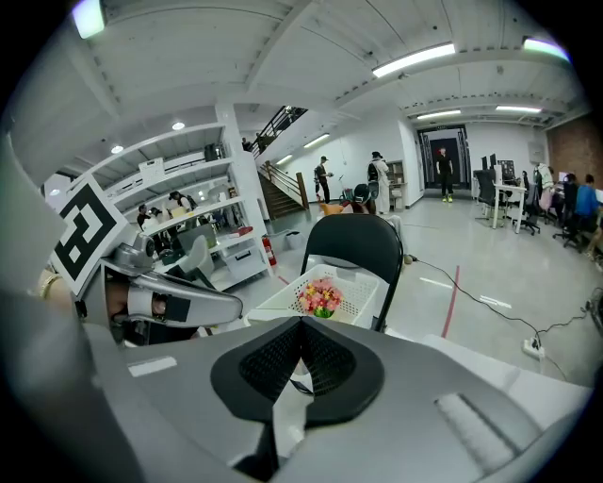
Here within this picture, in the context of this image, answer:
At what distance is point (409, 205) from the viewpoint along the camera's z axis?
3123 mm

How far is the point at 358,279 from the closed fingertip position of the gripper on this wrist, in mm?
397

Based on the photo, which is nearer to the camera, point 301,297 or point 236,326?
point 301,297

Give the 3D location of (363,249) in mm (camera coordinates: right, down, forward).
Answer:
(213, 12, 473)

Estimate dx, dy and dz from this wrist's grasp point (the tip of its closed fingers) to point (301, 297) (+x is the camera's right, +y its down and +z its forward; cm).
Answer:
(0.4, 12.4, 36.6)

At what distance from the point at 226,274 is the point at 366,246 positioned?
1649mm

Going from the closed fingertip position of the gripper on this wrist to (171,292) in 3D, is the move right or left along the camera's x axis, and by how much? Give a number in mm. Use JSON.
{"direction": "left", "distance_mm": 109}

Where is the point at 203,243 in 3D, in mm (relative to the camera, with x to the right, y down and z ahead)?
(-796, -17, 1025)

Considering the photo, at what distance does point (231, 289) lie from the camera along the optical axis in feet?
5.507

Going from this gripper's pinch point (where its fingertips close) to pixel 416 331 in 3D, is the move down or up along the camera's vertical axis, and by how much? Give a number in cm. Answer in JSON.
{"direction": "down", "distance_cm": 49.8}

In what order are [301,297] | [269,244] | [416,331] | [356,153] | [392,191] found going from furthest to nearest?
[356,153], [392,191], [269,244], [416,331], [301,297]

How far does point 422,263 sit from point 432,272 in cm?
17.4

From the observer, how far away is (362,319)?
328mm

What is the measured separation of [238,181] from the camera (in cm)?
157.7

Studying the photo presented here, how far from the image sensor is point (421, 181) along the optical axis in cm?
380.5

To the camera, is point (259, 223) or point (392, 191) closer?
point (259, 223)

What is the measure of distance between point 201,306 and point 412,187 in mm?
4674

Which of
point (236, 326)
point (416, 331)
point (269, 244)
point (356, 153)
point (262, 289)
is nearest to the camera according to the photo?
point (416, 331)

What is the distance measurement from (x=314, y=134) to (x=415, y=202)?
13.346ft

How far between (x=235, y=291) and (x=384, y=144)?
15.126 feet

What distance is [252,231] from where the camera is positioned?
1.620m

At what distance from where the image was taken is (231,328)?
3.627 ft

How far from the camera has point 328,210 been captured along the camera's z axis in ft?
5.649

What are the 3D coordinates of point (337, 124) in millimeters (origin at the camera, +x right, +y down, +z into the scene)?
(1139, -3883, 3650)

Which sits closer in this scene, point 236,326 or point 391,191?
point 236,326

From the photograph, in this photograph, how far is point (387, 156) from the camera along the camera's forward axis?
3.047m

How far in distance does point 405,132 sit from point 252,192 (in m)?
4.326
